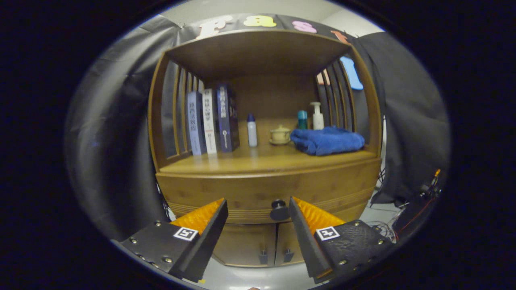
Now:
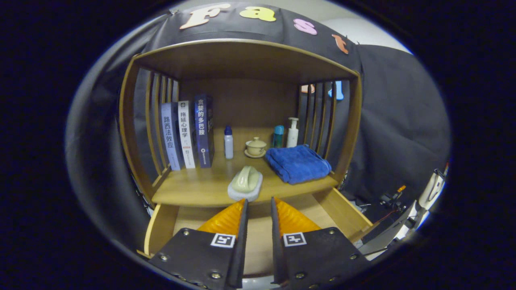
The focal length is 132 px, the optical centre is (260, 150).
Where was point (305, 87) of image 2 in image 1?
[320, 77]
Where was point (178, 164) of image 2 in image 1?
[199, 148]
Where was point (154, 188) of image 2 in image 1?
[168, 161]
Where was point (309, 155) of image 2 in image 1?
[338, 131]
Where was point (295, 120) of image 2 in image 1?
[317, 104]
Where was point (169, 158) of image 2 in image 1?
[191, 142]
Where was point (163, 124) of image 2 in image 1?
[189, 110]
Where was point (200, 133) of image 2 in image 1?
[223, 115]
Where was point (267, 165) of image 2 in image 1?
[292, 147]
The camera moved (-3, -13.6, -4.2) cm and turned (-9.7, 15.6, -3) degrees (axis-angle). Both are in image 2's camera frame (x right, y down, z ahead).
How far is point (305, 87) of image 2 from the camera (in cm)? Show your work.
Match in image 1: (320, 77)
Lens distortion: too large to triangulate
Depth ≈ 51.0 cm
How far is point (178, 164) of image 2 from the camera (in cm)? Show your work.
Match in image 1: (199, 148)
Lens distortion: too large to triangulate
Depth ≈ 36.7 cm
